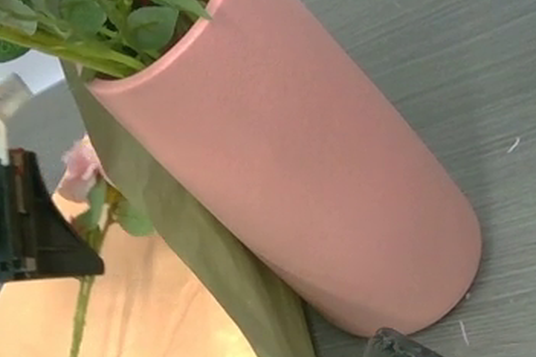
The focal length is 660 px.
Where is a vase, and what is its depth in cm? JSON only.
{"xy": [254, 110], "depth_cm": 27.5}
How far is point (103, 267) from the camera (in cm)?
56.7
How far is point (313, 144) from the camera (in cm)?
29.7
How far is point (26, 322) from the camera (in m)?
0.70
